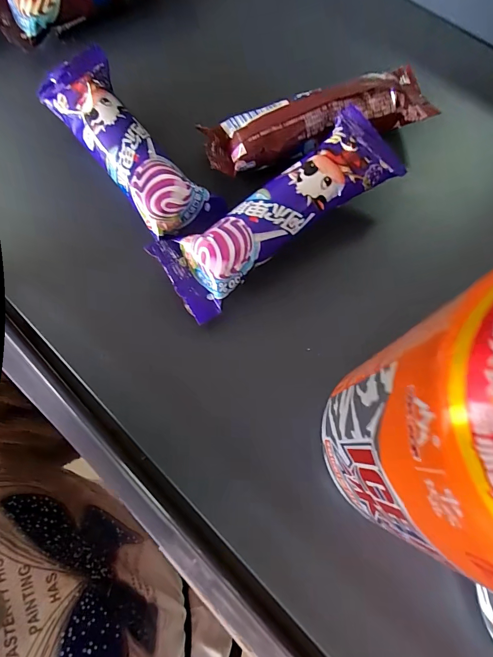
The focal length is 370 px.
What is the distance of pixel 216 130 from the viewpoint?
0.595 ft

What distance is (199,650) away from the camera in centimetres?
41.7

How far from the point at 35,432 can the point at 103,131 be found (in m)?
0.199

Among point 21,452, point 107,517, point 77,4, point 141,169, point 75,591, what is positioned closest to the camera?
point 141,169

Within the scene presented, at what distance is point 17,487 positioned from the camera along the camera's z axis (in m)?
0.265

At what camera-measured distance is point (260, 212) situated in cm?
15.3

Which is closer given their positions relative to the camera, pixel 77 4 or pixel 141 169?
pixel 141 169

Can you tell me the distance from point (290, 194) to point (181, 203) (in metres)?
0.049

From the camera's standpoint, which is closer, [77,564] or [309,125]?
[309,125]

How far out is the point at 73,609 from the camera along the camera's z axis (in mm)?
227

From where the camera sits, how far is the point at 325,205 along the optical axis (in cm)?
15.9

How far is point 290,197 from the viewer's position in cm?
15.4

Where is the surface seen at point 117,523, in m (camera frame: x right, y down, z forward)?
(-0.120, 0.181, 0.341)

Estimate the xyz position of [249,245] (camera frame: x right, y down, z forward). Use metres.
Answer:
(0.001, -0.034, 0.153)

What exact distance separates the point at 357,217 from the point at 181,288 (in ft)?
0.311

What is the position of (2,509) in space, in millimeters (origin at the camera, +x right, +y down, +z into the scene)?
(-163, 120, 245)

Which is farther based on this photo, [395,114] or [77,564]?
[77,564]

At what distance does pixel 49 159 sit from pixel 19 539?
0.243 m

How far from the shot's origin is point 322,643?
5.11 inches

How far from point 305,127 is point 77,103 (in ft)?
0.360

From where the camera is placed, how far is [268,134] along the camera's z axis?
173 mm

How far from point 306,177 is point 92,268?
13.9 centimetres

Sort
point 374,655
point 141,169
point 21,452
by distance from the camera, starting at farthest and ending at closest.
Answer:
point 21,452, point 141,169, point 374,655
